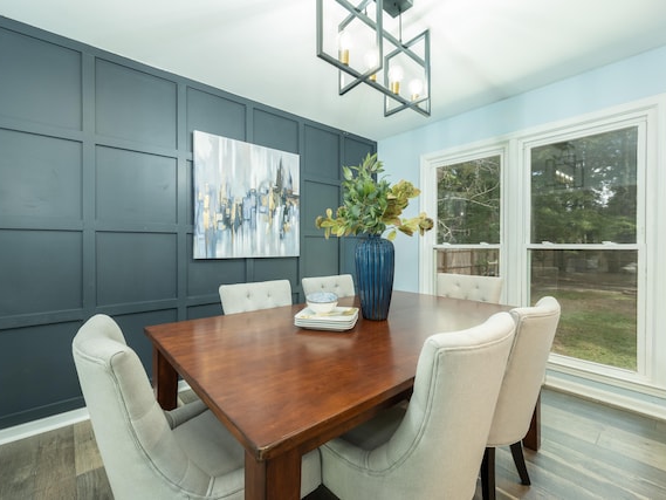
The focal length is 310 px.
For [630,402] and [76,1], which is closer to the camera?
[76,1]

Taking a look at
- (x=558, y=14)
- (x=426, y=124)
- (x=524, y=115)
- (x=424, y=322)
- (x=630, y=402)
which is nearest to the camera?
(x=424, y=322)

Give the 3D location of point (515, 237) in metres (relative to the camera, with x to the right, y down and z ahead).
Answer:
(1.68, -0.12, 2.90)

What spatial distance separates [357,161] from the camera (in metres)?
3.90

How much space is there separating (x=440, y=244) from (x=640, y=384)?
1.90 m

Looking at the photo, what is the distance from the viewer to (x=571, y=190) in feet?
8.69

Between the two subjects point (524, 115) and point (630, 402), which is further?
point (524, 115)

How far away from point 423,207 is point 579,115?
155cm

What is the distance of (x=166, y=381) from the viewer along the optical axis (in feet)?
4.37

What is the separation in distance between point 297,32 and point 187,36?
2.43 feet

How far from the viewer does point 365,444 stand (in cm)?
106

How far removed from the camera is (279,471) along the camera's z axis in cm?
66

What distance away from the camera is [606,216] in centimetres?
248

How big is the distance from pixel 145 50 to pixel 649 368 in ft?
13.9

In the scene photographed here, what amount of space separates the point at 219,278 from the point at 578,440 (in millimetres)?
2765

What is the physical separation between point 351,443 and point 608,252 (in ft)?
8.57

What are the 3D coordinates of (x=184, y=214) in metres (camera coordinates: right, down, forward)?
(-1.23, -0.29, 2.48)

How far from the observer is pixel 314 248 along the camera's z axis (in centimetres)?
344

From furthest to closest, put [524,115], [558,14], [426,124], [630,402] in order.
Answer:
[426,124] → [524,115] → [630,402] → [558,14]

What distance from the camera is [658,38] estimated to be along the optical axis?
211cm

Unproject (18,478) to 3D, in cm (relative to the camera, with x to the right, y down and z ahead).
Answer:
(-162, 117, 151)

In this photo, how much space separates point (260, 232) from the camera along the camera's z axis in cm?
288

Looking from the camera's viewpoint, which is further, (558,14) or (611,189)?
(611,189)
